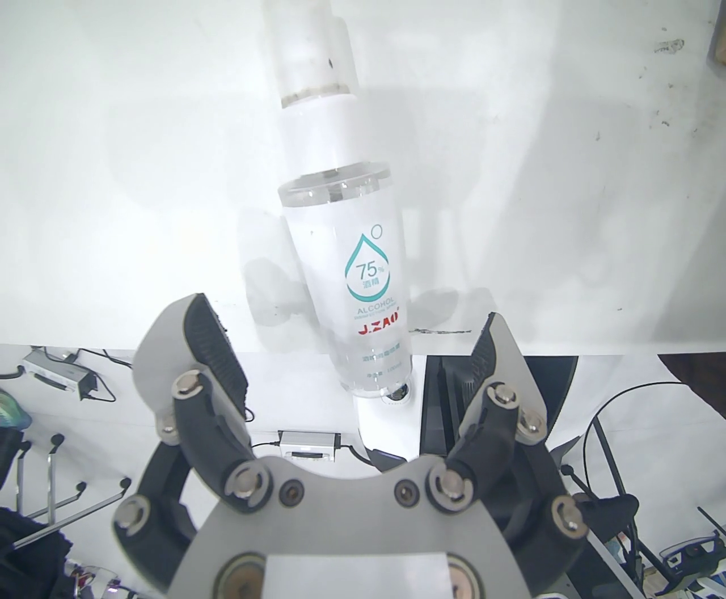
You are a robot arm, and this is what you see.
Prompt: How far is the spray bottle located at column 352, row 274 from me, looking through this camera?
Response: 8.9 cm.

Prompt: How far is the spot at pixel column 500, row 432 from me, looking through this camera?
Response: 7.3 cm.

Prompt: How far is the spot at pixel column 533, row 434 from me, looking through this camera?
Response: 7.8 cm.

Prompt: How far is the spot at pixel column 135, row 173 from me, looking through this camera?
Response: 11.0 cm.

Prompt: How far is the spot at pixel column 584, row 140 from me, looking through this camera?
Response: 9.9 cm.

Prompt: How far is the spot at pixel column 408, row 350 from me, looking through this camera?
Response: 11.9 cm.

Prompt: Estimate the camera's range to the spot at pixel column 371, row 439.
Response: 65.2 cm.

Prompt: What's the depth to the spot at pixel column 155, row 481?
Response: 6.9 cm.

